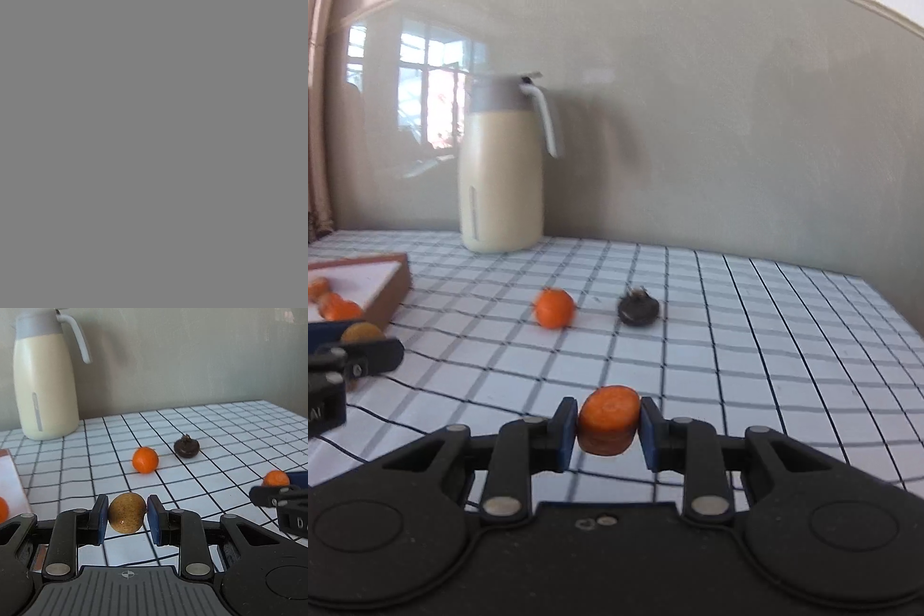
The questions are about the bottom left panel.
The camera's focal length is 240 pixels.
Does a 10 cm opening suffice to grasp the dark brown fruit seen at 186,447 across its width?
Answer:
Yep.
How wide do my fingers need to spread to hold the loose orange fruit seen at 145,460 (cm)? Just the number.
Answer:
4.0
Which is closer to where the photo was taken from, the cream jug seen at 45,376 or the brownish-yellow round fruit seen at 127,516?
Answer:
brownish-yellow round fruit
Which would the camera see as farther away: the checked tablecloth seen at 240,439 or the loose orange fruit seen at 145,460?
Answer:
checked tablecloth
